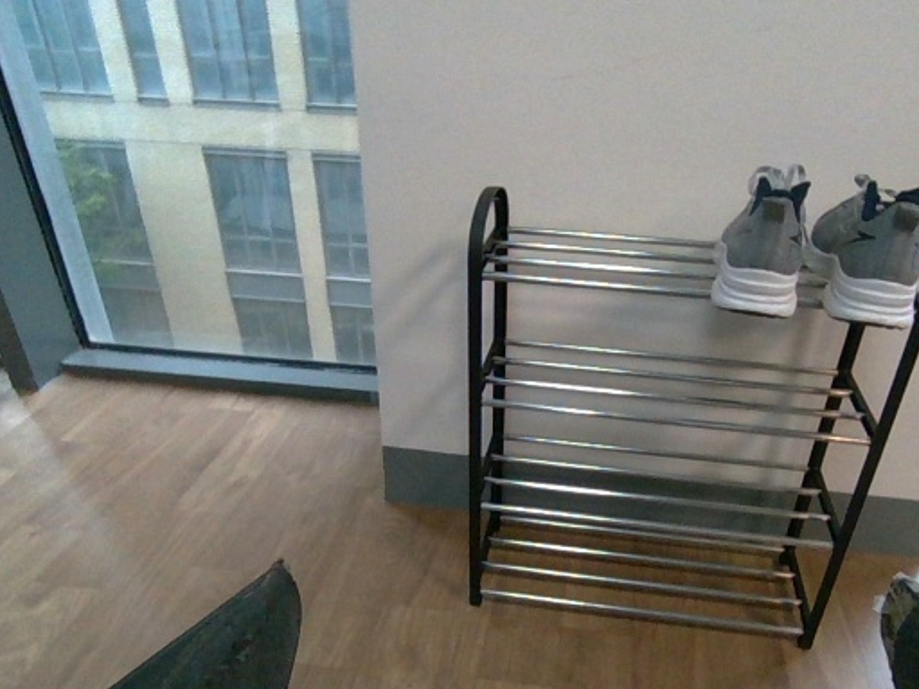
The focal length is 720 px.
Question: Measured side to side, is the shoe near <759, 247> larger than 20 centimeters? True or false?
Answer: False

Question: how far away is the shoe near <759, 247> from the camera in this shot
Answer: 64.6 centimeters.

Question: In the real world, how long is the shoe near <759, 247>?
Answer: Best guess, 13.8 centimeters.

